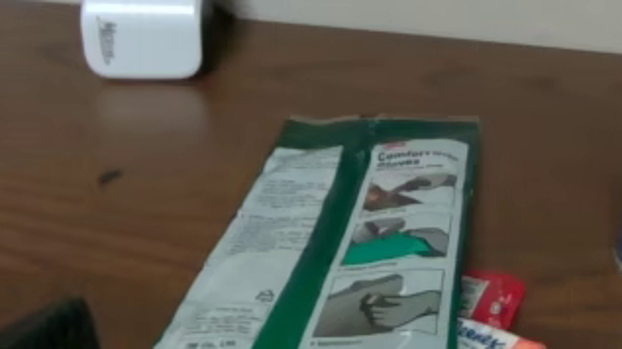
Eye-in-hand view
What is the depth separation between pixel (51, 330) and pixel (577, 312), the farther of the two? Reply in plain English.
I'd say 219 mm.
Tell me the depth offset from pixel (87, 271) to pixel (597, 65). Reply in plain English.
Pixel (597, 65) sits 196 mm further back.
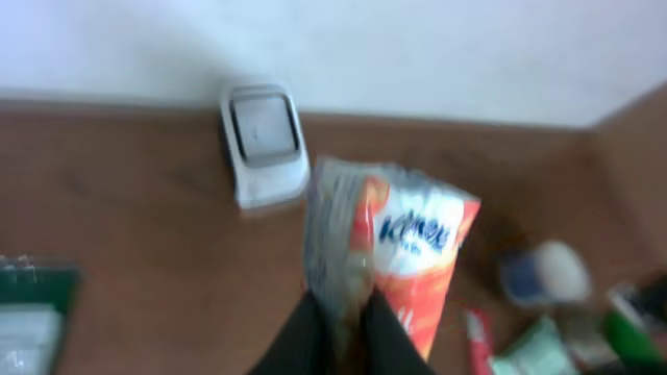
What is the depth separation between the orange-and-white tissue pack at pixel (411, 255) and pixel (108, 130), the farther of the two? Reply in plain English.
I'd say 318 mm.
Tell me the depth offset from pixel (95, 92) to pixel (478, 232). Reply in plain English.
Pixel (478, 232) sits 153 mm further back.
